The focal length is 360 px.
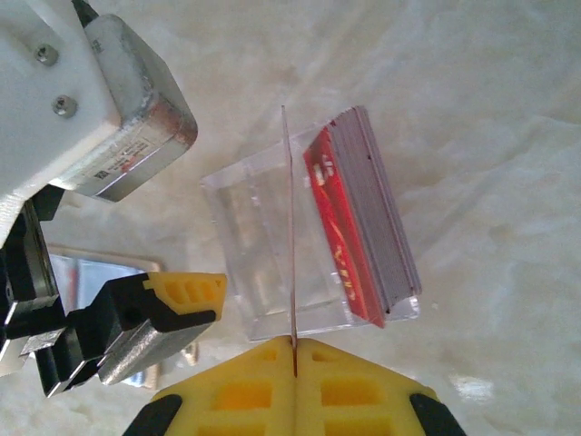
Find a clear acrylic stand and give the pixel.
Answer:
[264, 246]

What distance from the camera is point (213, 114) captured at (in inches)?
10.20

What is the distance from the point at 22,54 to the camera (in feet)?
0.303

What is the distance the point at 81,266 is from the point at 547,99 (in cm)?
35.0

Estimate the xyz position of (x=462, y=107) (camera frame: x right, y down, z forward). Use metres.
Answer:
(0.102, -0.068, 0.211)

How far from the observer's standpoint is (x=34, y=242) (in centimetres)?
12.3

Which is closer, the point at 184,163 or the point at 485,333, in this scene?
the point at 485,333

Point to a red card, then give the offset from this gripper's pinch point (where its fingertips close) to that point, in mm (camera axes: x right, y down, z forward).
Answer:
[340,228], offset (23, -32, 78)

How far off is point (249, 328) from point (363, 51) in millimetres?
204

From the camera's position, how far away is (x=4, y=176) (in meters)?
0.092

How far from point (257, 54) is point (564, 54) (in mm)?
183

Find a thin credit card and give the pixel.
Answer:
(292, 236)

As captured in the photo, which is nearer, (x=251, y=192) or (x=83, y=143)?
(x=83, y=143)

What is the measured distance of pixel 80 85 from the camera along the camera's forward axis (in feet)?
0.294

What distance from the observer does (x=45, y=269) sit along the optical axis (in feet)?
0.399

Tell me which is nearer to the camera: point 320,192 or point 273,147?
point 320,192

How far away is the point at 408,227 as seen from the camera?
22.3 cm

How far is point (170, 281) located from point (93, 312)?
0.030 meters

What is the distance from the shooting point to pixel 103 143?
0.308 feet

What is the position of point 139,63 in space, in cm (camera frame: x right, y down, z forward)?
(-4.0, -4.2, 9.3)
